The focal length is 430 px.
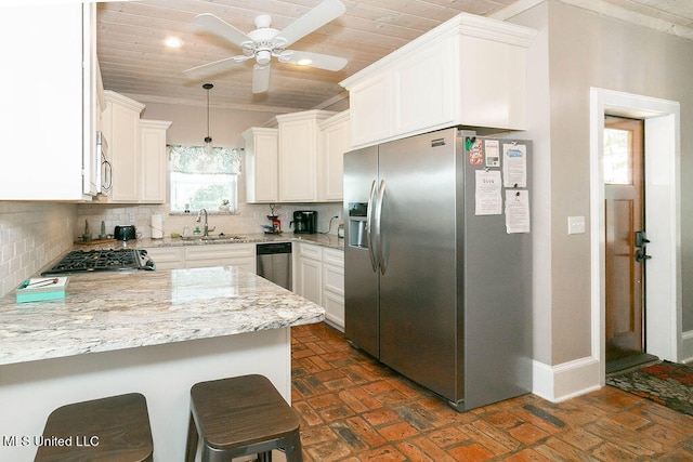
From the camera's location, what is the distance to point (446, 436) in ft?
7.34

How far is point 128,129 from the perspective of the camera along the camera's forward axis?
169 inches

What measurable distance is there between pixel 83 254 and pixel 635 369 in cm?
417

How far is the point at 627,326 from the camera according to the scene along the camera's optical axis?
321 cm

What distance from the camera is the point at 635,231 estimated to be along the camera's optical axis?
326 centimetres

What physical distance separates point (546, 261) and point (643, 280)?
127 centimetres

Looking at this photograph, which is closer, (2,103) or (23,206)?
(2,103)

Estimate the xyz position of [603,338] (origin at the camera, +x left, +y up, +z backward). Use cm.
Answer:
(-170, -71, -282)

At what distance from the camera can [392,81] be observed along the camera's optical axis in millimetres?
3020

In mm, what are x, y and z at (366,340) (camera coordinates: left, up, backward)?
(-156, -851, -3330)

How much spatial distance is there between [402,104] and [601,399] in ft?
7.43

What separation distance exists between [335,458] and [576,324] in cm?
174

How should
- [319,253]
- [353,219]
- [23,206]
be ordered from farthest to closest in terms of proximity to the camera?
[319,253], [353,219], [23,206]

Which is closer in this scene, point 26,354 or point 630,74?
point 26,354

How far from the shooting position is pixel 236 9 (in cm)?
283

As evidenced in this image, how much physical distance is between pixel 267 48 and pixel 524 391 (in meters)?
2.68

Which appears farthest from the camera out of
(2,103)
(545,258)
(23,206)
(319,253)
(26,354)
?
(319,253)

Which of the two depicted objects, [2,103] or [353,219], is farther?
[353,219]

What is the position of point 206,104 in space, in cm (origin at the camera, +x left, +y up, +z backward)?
(172, 155, -523)

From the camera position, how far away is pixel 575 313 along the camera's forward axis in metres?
2.72

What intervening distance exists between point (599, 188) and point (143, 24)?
3.32 meters

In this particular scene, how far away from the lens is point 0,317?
1.37 m

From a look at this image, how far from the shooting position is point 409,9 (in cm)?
291
